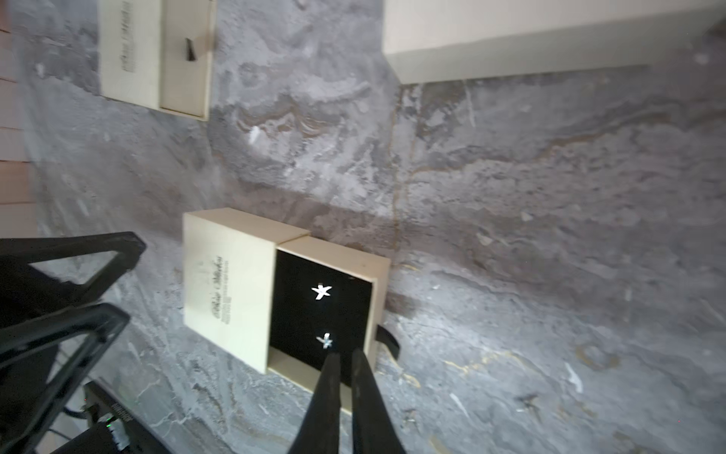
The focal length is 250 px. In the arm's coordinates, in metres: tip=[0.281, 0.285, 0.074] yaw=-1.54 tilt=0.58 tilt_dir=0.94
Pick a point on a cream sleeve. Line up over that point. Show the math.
Cream sleeve: pixel (227, 275)
Spot straight below the gripper: (398, 304)
Gap right in the picture ≈ -0.098 m
Gap up in the picture ≈ 0.012 m
Picture right, in the arm's axes = (cos(yaw), sin(yaw)) = (cos(-1.54), sin(-1.54)) = (0.031, -1.000)
Picture up, in the arm's axes = (-sin(yaw), cos(yaw)) = (1.000, 0.031)
Move = gap right * picture right + gap up * picture up = -0.098 * (0.031, -1.000) + 0.012 * (1.000, 0.031) = (0.009, 0.098) m
New position = tip + move = (0.281, 0.285) + (0.009, 0.098) = (0.290, 0.383) m
Length of the move = sqrt(0.009^2 + 0.098^2) = 0.098 m
Lined up to begin with (within 0.02 m)? 0.098 >= 0.02, so no
